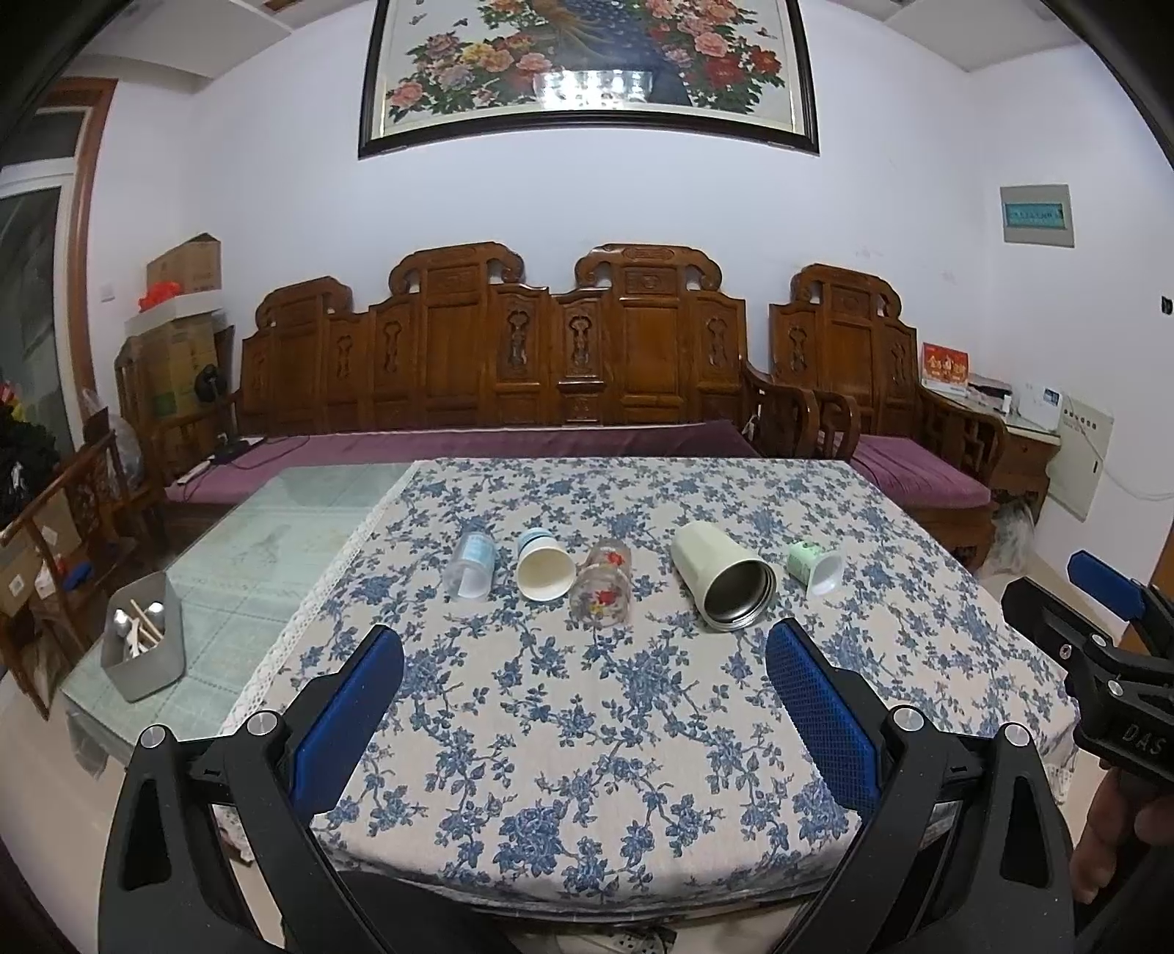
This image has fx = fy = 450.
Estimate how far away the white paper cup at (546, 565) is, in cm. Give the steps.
Actual size ~ 6.8 cm
Endpoints: (516, 565), (574, 565)
Apparent size = 574 - 516 = 58 px
Distance = focal length * actual size / apparent size = 450 * 6.8 / 58 = 52.8 cm
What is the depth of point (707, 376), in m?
1.531
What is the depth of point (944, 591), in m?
0.498
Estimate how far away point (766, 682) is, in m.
0.400
